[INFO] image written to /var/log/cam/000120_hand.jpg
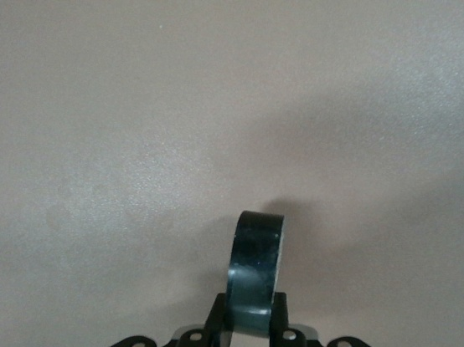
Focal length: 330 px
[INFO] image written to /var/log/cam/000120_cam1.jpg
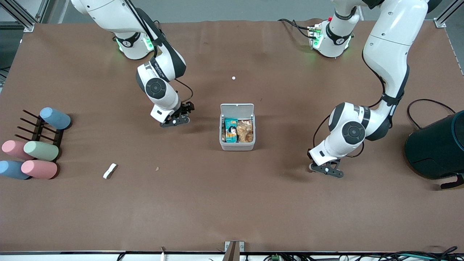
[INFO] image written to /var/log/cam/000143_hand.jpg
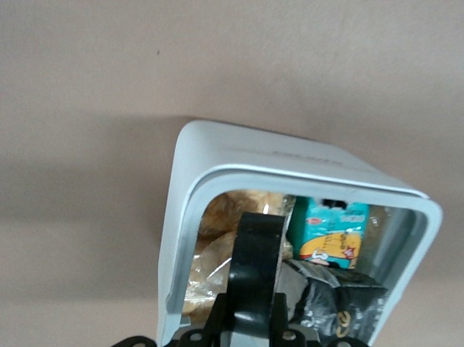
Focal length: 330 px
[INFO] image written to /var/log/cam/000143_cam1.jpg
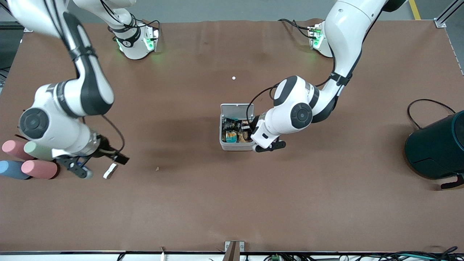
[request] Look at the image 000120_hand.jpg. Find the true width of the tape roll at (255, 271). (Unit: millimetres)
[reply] 20 millimeters
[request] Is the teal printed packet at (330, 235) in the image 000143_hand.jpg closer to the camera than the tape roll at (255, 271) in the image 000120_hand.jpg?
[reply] no
